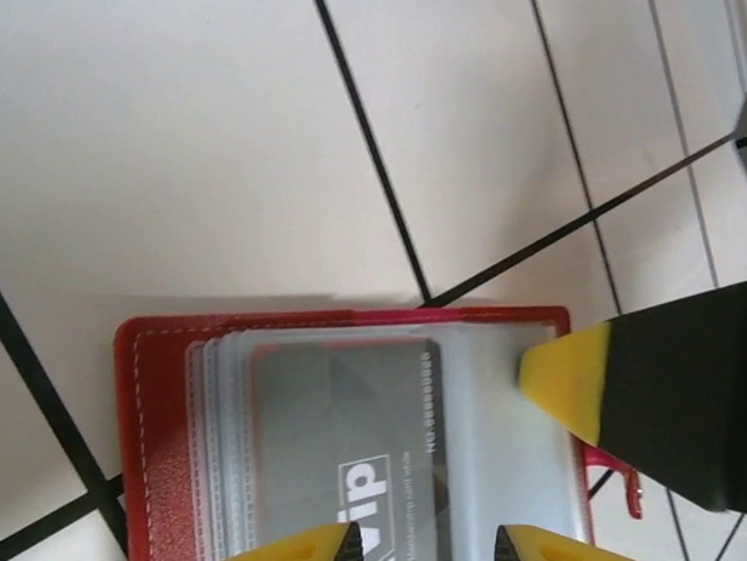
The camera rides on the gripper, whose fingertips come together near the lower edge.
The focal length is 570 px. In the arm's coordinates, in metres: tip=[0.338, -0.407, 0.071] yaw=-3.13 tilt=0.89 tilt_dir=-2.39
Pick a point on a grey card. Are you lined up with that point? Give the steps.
Grey card: at (345, 456)
Spot straight below the gripper: (284, 506)
Error right in the picture ≈ 0.015 m
Error up in the picture ≈ 0.011 m
Picture right, in the arm's axes = (cos(yaw), sin(yaw)) = (cos(-3.13), sin(-3.13)) = (-1.000, -0.012)
Picture up, in the arm's axes = (-sin(yaw), cos(yaw)) = (0.012, -1.000)
Move = error right × picture right + error up × picture up = 0.015 × (-1.000, -0.012) + 0.011 × (0.012, -1.000) = (-0.015, -0.011) m
Goal = tip + move = (0.338, -0.407) + (-0.015, -0.011) = (0.323, -0.418) m
Length of the move = √((-0.015)² + (-0.011)²) = 0.019 m
Lined up (within 0.02 m)? 0.019 < 0.02, so yes
